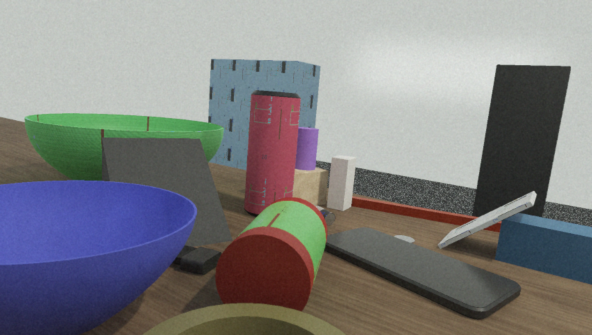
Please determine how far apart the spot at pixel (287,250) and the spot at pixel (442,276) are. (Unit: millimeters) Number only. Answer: 144
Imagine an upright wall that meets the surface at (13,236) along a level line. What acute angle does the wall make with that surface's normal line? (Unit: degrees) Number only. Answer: 53
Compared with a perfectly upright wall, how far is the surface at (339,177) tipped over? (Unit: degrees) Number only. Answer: 0
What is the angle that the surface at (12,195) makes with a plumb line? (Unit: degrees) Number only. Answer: 14
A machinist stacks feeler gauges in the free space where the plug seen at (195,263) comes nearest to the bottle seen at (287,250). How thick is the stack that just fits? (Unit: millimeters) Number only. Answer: 26
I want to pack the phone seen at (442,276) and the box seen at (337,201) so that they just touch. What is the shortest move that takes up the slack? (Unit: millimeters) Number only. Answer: 81
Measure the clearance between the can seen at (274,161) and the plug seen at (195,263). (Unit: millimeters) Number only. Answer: 119
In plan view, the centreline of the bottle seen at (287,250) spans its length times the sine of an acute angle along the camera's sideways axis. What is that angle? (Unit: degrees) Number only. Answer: 9
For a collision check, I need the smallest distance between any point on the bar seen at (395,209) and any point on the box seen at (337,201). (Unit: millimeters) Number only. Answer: 4
